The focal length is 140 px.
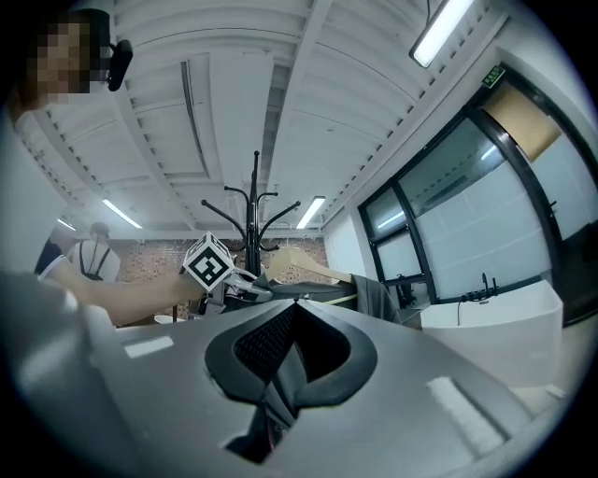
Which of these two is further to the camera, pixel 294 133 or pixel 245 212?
pixel 245 212

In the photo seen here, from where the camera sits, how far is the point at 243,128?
110.1 cm

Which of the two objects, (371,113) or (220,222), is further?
(220,222)

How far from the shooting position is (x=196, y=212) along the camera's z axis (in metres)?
2.725

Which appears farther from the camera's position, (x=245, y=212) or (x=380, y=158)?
(x=245, y=212)

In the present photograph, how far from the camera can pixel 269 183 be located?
205.1 cm

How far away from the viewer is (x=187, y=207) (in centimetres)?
250.6

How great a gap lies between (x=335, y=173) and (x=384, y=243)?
1.534 meters

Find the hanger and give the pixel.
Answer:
[300,263]

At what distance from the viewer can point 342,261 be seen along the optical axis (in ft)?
10.096

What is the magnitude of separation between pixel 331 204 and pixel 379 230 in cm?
124.1

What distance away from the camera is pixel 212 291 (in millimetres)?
221

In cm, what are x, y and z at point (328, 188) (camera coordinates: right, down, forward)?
(57.5, -89.1, 265.6)

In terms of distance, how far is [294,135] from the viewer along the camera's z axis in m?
1.560

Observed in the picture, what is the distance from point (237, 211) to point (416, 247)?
3030mm

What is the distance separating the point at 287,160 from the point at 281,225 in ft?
5.473

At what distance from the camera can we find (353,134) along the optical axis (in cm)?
159.4

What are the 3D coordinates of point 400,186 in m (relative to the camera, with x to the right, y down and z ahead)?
(1.724, -0.807, 2.034)
